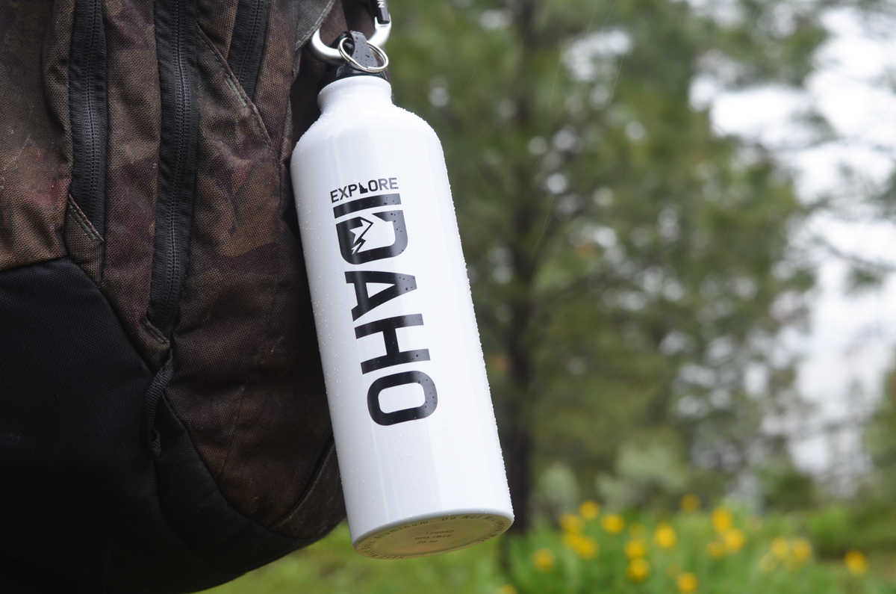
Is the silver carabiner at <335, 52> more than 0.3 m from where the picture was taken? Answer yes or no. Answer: yes
